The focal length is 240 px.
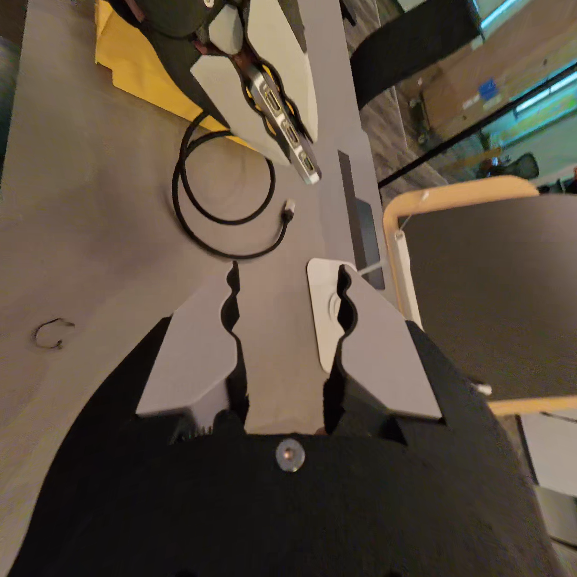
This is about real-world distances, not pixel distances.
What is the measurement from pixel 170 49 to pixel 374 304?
20.7cm

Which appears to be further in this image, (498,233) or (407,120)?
(407,120)

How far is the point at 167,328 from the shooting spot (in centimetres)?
8.5

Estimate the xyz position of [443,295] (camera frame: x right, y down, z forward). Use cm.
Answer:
(23.0, 1.0, 36.0)

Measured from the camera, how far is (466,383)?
0.229ft

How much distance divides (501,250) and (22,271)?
0.593 meters

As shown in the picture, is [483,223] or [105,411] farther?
[483,223]

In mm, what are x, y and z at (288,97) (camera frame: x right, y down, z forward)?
(0, -143, 181)

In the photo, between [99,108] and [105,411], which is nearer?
[105,411]

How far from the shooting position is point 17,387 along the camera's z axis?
0.218 metres

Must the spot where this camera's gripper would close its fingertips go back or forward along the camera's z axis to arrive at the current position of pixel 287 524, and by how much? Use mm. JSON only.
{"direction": "back", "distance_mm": 112}

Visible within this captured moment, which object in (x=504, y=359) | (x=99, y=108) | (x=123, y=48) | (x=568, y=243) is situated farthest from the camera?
(x=568, y=243)

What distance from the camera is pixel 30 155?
259mm

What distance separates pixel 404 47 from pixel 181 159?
1.185 meters

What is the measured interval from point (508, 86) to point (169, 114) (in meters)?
4.032

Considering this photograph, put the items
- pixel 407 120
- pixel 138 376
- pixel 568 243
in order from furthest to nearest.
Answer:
1. pixel 407 120
2. pixel 568 243
3. pixel 138 376

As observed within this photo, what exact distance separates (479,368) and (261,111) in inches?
16.25

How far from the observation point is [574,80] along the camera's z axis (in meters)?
3.534

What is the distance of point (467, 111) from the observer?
115.63 inches

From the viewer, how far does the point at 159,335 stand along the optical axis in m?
0.083

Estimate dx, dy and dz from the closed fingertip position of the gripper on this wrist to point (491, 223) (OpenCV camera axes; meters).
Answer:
(0.310, -0.084, 0.218)

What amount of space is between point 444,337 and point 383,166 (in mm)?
2592

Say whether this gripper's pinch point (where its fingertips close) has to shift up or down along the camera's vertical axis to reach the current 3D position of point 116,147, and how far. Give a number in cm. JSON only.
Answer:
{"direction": "up", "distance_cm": 16.9}

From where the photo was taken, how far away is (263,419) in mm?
359

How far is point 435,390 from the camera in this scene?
0.219 ft

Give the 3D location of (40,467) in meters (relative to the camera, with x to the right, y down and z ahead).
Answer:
(-0.221, 0.159, 0.216)

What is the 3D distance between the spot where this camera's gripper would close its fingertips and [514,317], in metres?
0.380
